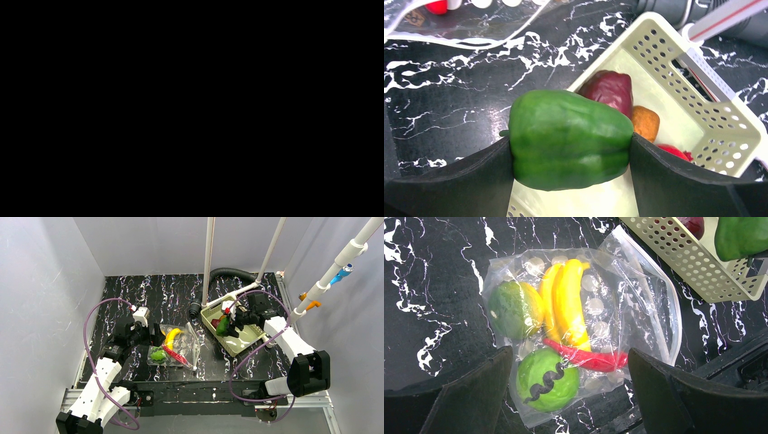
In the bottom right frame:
find the forward offset of the yellow toy banana at (x=570, y=302) from the fingertips along the approach axis
Report lengths in inches.
4.0
How far is it, along the gripper's heading, from the fingertips to the dull green round fruit at (x=515, y=309) in inches?
3.1
Side offset from my fingertips to the dull green round fruit at (x=515, y=309) in inches?
2.5 left
How far left or right of the fingertips is the red toy chili at (x=587, y=359) in inches?
0.8 right
Along the approach axis only, how far from the fingertips to the red toy chili at (x=587, y=359) in inches?
1.7
